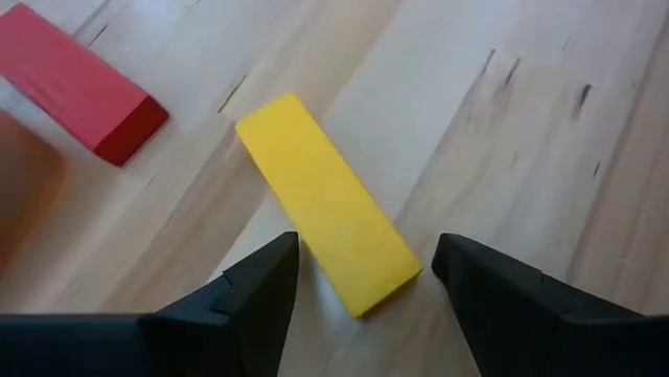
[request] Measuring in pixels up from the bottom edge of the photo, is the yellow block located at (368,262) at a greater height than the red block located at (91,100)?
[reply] no
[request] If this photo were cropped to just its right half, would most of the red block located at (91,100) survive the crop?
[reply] no
